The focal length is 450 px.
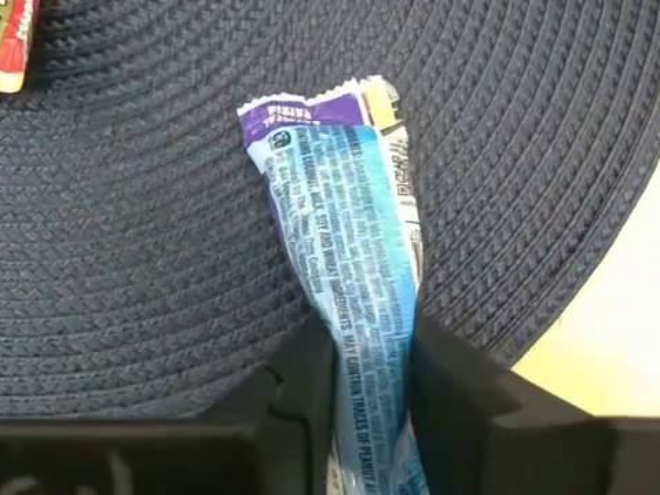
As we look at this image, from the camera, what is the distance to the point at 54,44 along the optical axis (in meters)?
0.119

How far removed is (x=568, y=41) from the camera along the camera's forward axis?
12.4cm

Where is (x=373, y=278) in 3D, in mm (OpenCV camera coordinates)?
(9, 6, 93)

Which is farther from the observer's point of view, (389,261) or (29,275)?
(29,275)

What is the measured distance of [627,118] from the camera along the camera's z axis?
0.123 metres

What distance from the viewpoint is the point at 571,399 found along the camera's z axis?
0.120m

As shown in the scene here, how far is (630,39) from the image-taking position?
12.5 cm

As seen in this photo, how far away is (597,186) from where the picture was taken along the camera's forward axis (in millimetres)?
122

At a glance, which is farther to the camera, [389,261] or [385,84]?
[385,84]

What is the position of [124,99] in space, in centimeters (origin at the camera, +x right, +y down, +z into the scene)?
(-5.5, -4.0, 11.9)

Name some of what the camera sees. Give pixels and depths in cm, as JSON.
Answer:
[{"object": "crinkled shiny blue-and-white wrapped bar", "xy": [355, 234], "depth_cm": 9.5}]

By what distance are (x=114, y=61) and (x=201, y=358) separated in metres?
0.083

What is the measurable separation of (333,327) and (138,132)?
0.247 ft

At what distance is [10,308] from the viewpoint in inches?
4.50

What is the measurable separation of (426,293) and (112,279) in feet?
0.271

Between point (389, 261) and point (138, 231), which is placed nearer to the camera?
point (389, 261)

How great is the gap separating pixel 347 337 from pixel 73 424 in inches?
2.38

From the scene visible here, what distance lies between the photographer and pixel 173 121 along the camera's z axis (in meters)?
0.119
